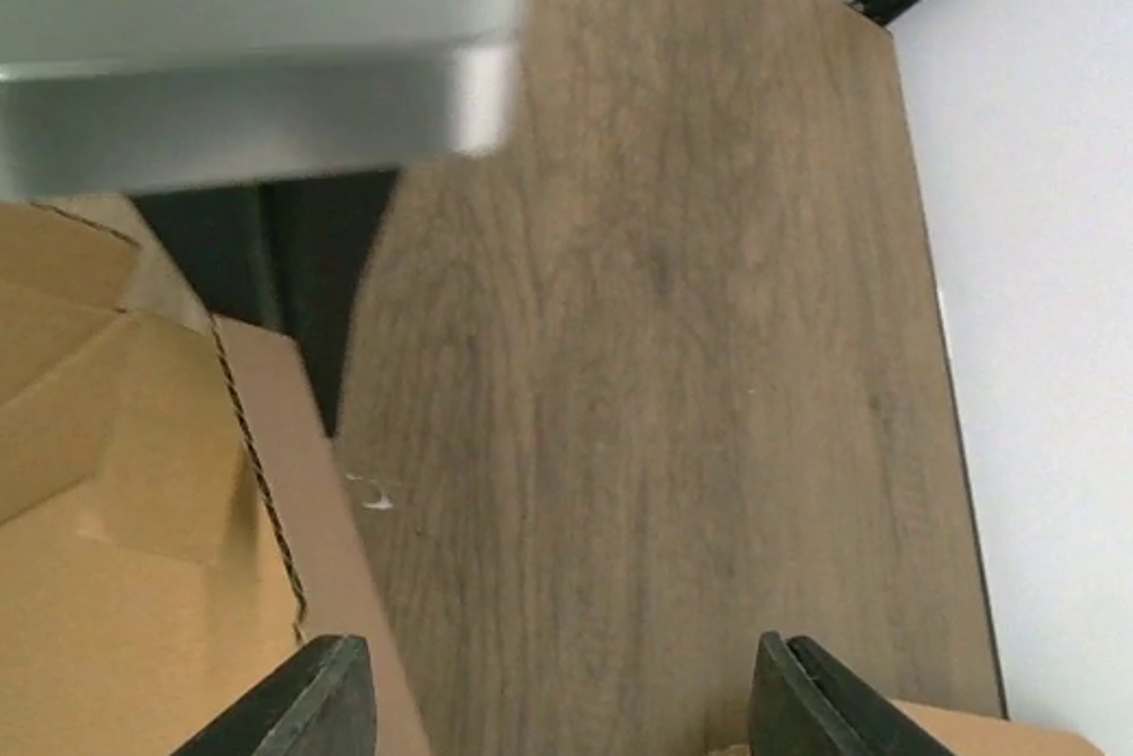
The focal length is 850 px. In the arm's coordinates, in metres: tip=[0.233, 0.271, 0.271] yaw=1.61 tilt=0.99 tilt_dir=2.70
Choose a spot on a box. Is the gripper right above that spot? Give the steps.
Box: pixel (53, 432)
Going straight down, the gripper lands at: (399, 696)
Gap right in the picture ≈ -0.050 m
Gap up in the picture ≈ 0.055 m
Picture right, in the arm's axes = (cos(yaw), sin(yaw)) = (cos(1.61), sin(1.61)) = (-0.039, 0.999)
Picture up, in the arm's axes = (-sin(yaw), cos(yaw)) = (-0.999, -0.039)
Move = gap right × picture right + gap up × picture up = -0.050 × (-0.039, 0.999) + 0.055 × (-0.999, -0.039) = (-0.053, -0.052) m
Target = tip + move = (0.233, 0.271) + (-0.053, -0.052) = (0.180, 0.219) m
Length of the move = √((-0.053)² + (-0.052)²) = 0.074 m
Lined up (within 0.02 m)? 0.074 ≥ 0.02, so no
